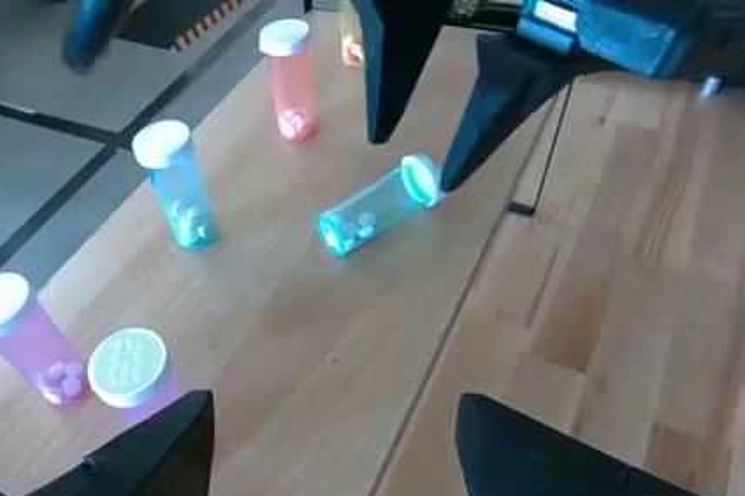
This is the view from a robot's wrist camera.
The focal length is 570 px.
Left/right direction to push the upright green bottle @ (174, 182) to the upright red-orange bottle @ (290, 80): right.
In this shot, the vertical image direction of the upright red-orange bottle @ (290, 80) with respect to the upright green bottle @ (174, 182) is up.
